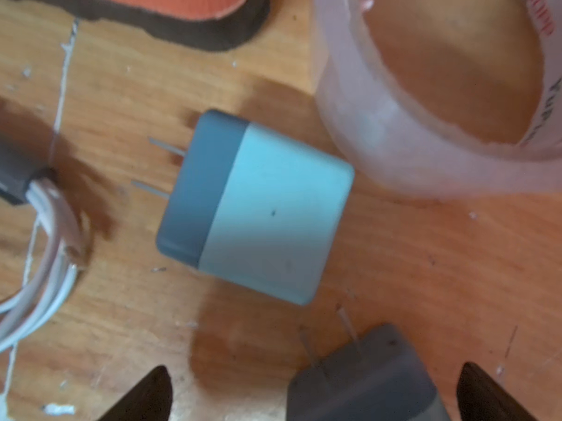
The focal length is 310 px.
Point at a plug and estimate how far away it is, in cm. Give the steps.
Pixel: (259, 195)
Opposite edges: (177, 177), (334, 237)
Size in the image = √((334 - 177)² + (237 - 177)²) = 168 px
True size ≈ 4.6 cm
Distance = focal length · true size / size in the image = 310 · 4.6 / 168 = 8.5 cm
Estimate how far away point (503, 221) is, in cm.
11.6
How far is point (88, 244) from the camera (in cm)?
11.2
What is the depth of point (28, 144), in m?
0.111
